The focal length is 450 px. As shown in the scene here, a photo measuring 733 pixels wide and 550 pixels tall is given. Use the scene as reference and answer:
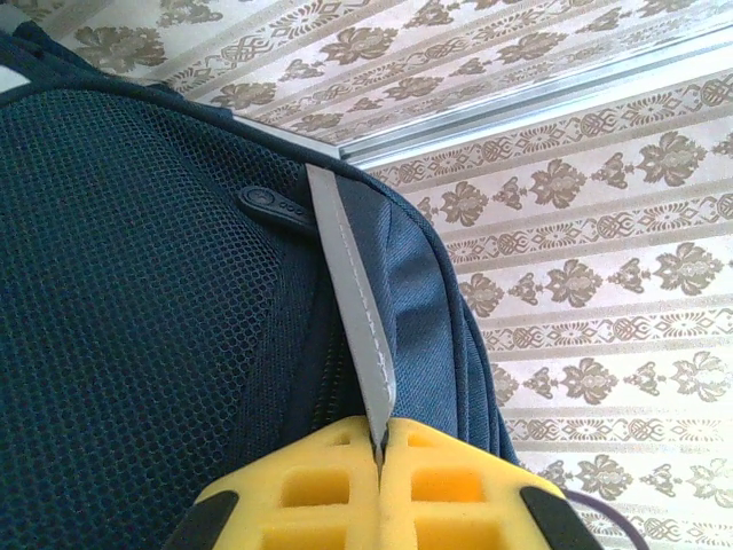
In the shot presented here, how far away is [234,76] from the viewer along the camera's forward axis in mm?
418

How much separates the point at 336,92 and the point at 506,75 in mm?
211

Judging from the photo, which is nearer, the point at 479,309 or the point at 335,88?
the point at 335,88

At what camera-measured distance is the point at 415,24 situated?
38.6 centimetres

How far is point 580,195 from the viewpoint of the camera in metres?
0.614

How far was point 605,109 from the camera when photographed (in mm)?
590

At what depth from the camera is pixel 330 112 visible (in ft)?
1.850

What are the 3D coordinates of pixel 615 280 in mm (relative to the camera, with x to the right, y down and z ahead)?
(336, 6, 607)

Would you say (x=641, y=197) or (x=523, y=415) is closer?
(x=641, y=197)

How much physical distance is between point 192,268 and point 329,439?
6.1cm

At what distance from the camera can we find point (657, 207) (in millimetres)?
576

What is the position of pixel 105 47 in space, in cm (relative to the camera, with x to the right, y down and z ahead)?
(-19.9, -17.2, 33.3)

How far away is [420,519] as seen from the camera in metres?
0.057

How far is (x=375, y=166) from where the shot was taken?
741mm

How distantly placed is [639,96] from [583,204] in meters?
0.150

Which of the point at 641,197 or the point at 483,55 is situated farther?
the point at 641,197

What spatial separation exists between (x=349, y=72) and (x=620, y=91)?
14.40 inches
